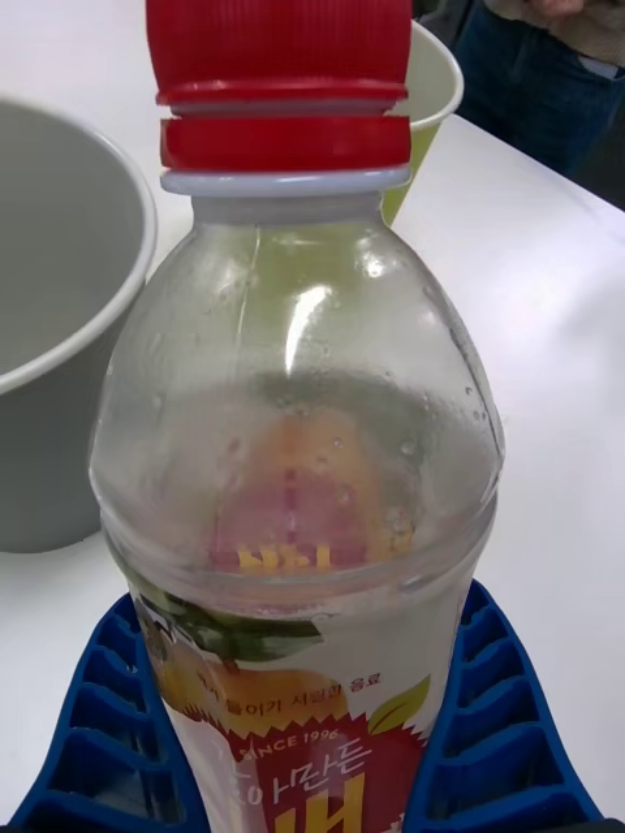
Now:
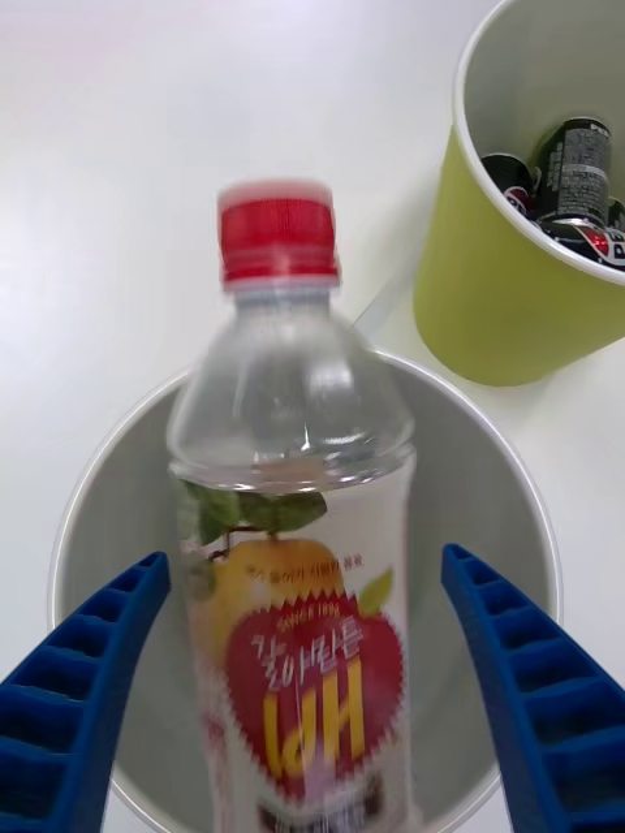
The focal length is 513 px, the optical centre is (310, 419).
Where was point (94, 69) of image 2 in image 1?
out of view
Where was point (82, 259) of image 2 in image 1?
out of view
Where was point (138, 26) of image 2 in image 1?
[29, 60]
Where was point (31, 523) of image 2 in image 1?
out of view
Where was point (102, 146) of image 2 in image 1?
out of view
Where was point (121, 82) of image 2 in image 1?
out of view
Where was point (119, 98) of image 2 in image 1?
out of view
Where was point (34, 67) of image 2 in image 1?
out of view
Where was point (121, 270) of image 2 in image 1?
out of view
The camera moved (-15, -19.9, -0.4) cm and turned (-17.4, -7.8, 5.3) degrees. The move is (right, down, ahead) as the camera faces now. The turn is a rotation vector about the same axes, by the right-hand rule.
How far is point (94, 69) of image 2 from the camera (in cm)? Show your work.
Same point in image 1: out of view, so can't triangulate
Estimated depth: about 53.0 cm
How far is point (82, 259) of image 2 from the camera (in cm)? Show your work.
Same point in image 1: out of view, so can't triangulate
Estimated depth: about 47.5 cm
